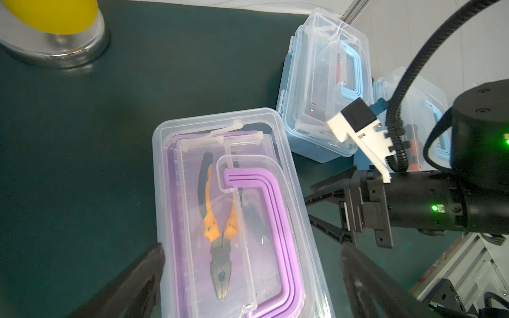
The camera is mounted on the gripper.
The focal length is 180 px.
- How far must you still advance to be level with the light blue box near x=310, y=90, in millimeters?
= 242
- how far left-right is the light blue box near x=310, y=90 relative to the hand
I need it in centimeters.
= right by 9.5
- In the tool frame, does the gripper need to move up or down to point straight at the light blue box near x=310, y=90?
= up
